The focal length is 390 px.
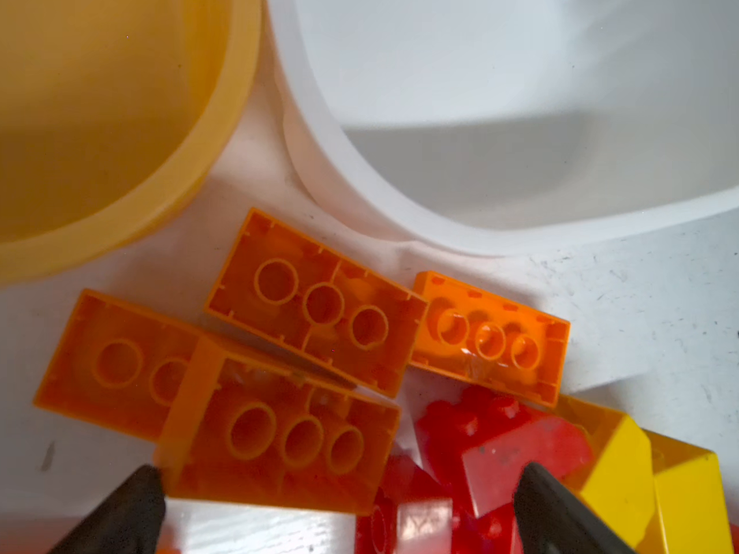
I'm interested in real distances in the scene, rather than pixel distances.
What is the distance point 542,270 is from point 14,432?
0.196m

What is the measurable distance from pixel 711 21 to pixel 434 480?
17.6 centimetres

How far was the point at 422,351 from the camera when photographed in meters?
0.145

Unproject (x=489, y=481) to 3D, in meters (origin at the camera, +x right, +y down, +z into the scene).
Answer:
(0.036, 0.058, 0.126)

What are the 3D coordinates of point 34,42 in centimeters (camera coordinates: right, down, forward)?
(-10.5, -6.8, 11.0)

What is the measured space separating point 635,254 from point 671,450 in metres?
0.079

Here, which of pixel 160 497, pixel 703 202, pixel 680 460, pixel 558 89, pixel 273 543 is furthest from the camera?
pixel 558 89

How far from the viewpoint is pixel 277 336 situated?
119mm

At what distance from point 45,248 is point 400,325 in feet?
0.324

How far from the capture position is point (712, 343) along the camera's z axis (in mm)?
206

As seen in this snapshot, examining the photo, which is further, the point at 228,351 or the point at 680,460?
the point at 680,460

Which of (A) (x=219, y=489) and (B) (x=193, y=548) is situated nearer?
(A) (x=219, y=489)

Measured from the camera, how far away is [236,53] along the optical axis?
0.070 meters

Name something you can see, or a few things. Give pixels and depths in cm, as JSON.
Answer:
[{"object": "upside-down orange brick", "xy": [282, 443], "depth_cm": 10.4}]

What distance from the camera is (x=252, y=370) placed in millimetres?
99

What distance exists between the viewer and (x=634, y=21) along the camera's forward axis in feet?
0.536

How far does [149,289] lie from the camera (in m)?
0.122

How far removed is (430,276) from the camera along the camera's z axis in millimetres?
143
